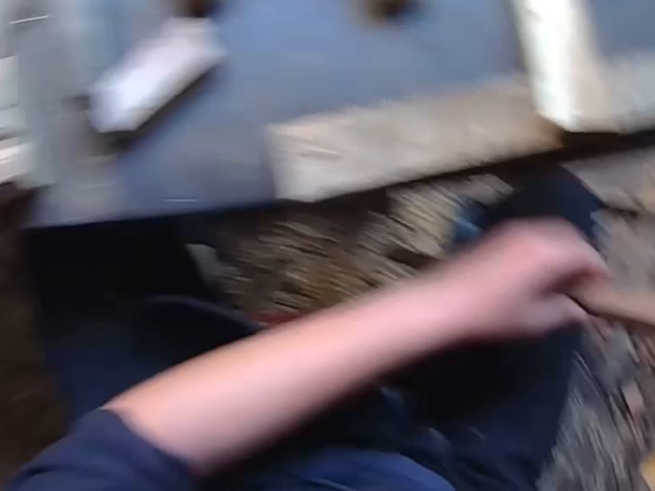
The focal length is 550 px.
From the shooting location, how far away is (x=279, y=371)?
1.044ft

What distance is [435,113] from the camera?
33.3 cm

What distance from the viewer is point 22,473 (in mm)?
279

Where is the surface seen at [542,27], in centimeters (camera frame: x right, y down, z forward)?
(14.8, -14.2, 32.7)

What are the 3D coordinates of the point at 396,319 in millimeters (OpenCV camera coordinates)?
(44, 47, 342)

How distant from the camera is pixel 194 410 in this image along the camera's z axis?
30.1 centimetres

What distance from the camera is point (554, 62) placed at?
12.61 inches

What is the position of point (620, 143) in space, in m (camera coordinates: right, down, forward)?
(0.637, -0.197, 1.043)

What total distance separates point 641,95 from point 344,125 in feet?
0.69

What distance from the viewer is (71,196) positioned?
0.35 metres

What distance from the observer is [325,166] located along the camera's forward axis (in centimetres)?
33.4

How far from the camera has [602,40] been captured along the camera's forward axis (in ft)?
1.07

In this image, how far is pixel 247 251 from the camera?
0.98 meters
